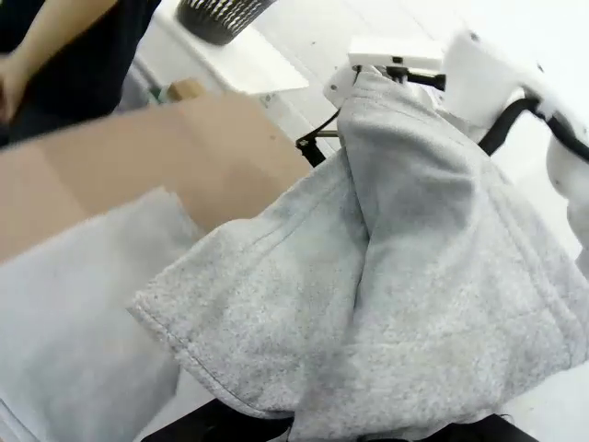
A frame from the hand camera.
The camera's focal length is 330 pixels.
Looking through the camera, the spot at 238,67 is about 31.6 in away.
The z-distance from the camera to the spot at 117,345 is 10.3 in.
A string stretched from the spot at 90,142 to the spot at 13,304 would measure 9.0 in.
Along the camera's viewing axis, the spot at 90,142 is 13.9 in out.
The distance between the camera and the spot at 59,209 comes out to 11.2 in.
